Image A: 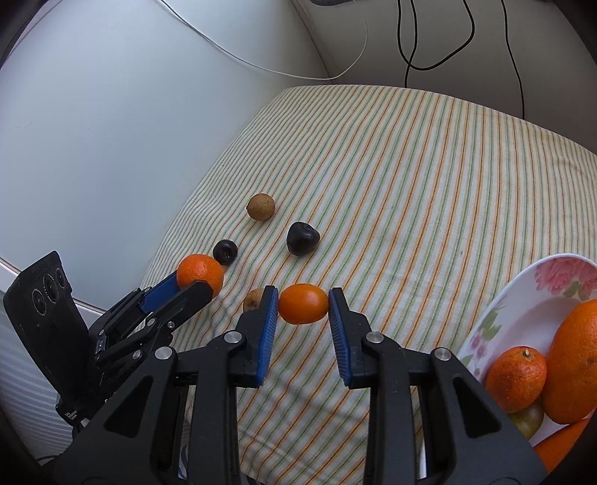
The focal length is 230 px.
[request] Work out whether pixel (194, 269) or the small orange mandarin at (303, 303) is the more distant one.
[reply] pixel (194, 269)
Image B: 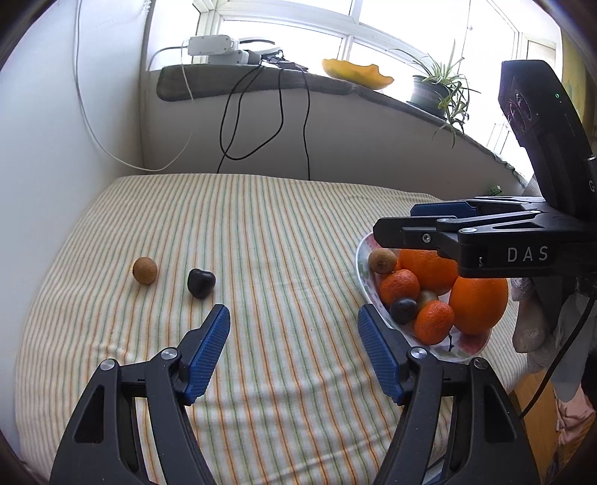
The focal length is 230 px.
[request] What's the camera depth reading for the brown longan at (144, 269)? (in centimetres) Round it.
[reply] 17 cm
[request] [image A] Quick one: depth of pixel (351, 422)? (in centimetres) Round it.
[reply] 10 cm
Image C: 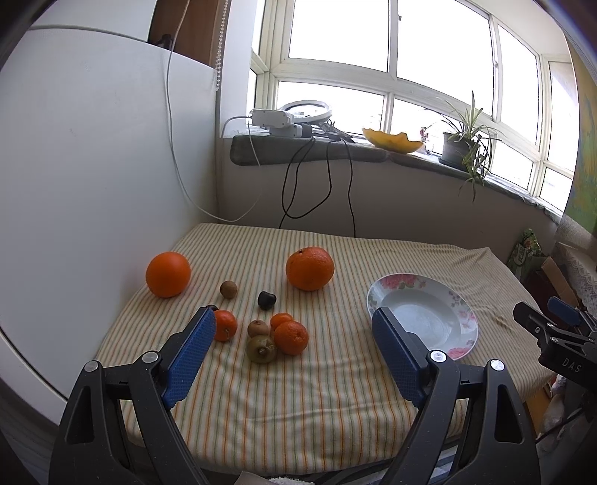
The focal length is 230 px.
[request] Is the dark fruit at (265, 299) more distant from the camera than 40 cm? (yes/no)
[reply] no
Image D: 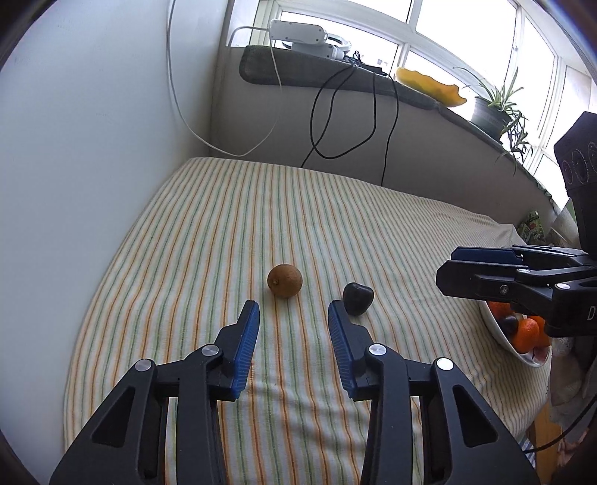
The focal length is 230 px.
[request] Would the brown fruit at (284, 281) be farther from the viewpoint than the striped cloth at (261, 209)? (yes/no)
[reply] no
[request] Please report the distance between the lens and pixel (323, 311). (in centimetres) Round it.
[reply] 17 cm
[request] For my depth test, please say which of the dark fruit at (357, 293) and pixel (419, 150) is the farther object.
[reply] pixel (419, 150)
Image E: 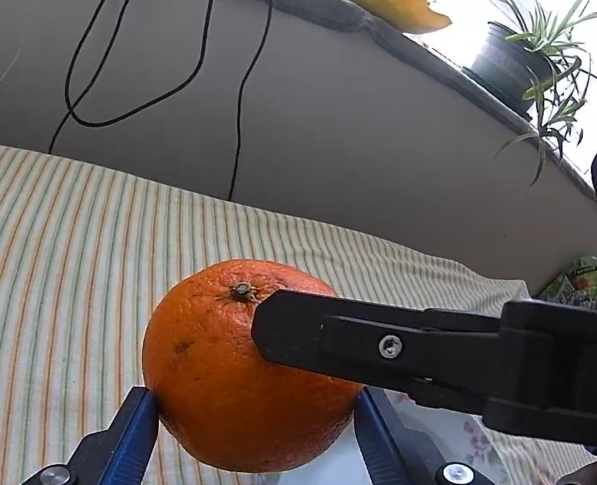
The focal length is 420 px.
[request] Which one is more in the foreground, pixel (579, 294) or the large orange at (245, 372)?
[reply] the large orange at (245, 372)
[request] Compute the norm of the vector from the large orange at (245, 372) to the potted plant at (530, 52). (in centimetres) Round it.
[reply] 58 cm
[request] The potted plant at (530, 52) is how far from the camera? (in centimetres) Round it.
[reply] 46 cm
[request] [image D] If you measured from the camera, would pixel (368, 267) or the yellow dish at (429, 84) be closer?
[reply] pixel (368, 267)
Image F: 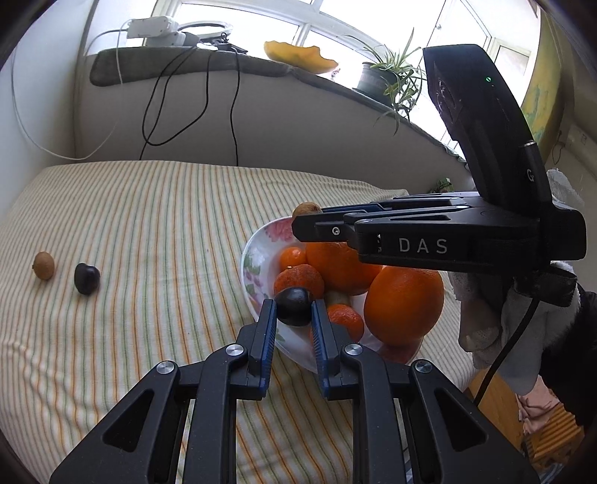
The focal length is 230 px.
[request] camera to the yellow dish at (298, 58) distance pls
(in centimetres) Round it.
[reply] 36 cm
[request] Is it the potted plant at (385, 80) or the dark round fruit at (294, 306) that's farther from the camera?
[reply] the potted plant
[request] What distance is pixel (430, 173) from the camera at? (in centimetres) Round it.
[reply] 72 cm
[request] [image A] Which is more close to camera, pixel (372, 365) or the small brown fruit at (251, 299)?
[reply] pixel (372, 365)
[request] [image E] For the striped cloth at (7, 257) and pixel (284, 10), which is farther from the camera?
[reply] pixel (284, 10)
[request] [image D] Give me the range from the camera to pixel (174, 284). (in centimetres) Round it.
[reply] 16 cm
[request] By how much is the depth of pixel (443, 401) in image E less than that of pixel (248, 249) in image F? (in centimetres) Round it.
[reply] 11 cm
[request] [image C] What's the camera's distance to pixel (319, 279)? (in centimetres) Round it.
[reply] 32 cm
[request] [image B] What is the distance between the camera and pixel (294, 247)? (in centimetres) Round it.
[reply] 25 cm
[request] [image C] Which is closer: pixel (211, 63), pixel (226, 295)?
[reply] pixel (226, 295)
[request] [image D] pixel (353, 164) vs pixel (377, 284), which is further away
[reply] pixel (353, 164)
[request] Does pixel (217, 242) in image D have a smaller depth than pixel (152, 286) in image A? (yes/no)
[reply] yes
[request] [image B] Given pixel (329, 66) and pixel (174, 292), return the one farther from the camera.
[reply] pixel (329, 66)
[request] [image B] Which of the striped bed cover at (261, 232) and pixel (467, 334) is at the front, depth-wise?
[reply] pixel (467, 334)
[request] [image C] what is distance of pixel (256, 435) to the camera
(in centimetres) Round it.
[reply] 15 cm
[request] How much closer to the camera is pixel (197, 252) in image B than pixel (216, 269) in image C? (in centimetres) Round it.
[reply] 15 cm
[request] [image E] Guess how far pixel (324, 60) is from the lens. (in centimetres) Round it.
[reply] 42 cm
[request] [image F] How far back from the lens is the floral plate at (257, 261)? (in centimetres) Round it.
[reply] 18 cm
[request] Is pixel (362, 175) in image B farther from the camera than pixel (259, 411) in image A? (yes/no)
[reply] yes
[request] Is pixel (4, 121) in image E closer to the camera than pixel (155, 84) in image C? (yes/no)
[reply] no
